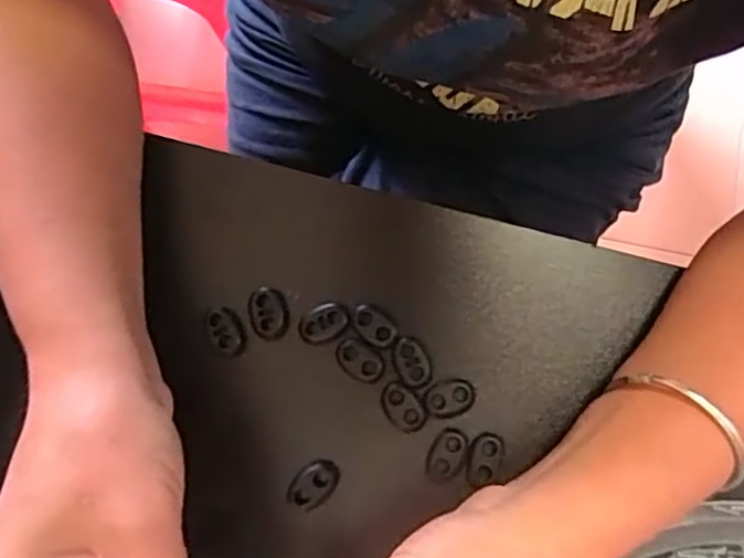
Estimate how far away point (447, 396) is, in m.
0.292
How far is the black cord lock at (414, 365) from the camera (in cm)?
29.8
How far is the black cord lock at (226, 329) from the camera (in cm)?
30.0
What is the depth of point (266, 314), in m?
0.300
